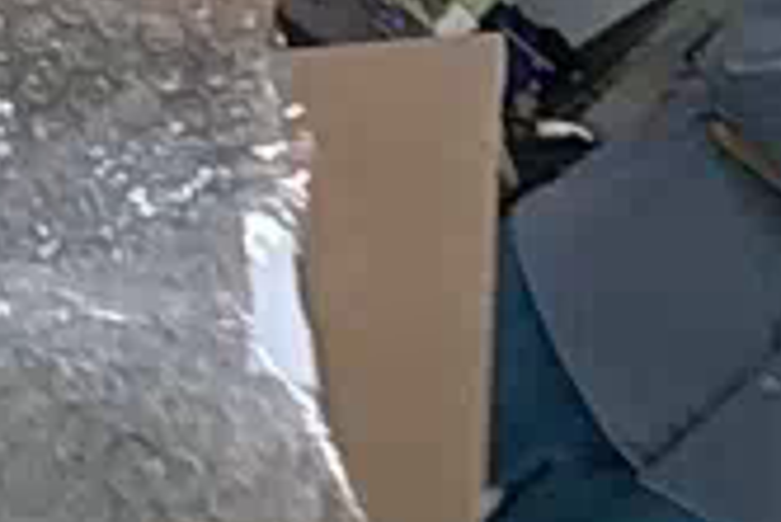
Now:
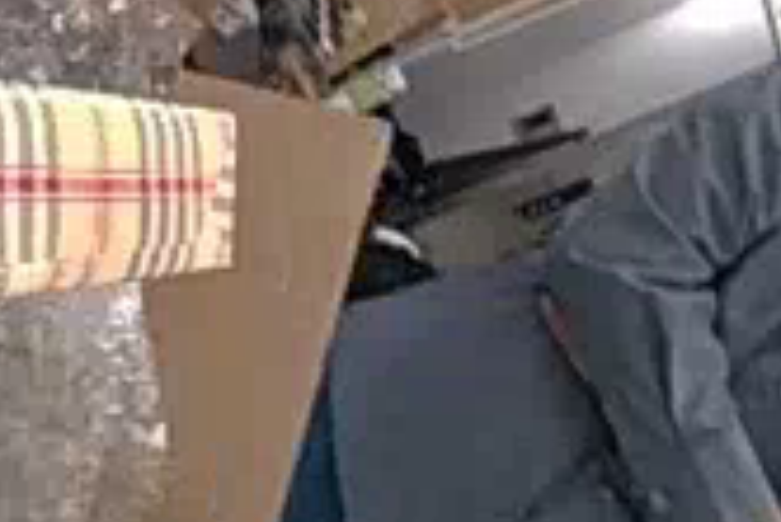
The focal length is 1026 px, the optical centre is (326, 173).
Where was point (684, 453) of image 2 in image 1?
out of view
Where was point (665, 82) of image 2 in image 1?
out of view
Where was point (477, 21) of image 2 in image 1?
out of view
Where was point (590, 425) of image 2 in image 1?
out of view
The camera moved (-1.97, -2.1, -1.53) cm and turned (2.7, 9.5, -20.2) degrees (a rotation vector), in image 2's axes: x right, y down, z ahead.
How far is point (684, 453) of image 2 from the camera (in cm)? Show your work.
In image 1: out of view, so can't triangulate
Estimated depth ≈ 70.7 cm
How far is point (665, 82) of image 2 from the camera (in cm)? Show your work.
In image 1: out of view, so can't triangulate
Estimated depth ≈ 481.3 cm
